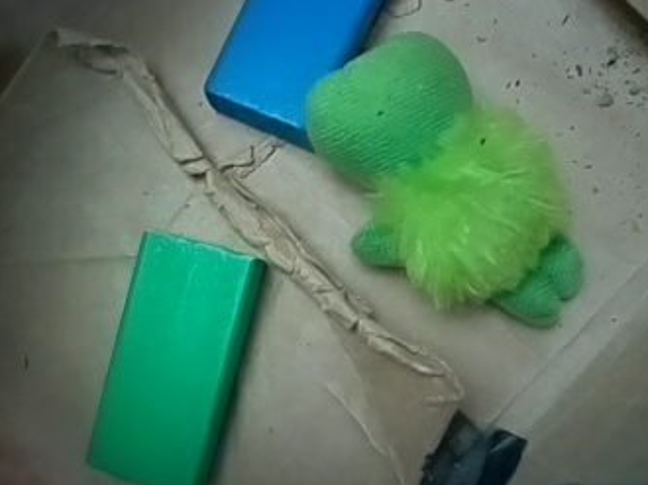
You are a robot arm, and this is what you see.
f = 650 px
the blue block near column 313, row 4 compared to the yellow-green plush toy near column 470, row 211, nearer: The yellow-green plush toy.
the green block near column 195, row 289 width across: 3.3 centimetres.
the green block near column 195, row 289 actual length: 6.6 centimetres.
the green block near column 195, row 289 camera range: 16.8 centimetres.
